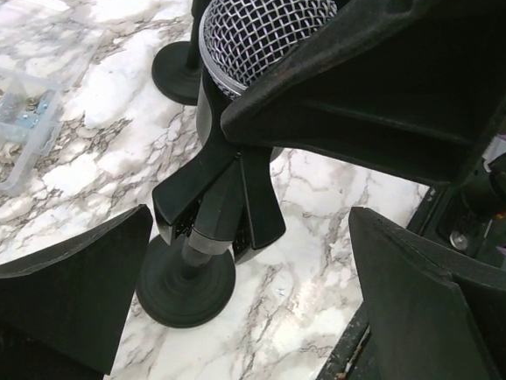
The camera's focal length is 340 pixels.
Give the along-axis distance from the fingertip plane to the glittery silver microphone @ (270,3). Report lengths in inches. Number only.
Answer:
1.2
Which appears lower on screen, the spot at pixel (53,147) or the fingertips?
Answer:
The fingertips
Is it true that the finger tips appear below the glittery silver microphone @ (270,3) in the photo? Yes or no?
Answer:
Yes
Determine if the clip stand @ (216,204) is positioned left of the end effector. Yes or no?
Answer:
Yes
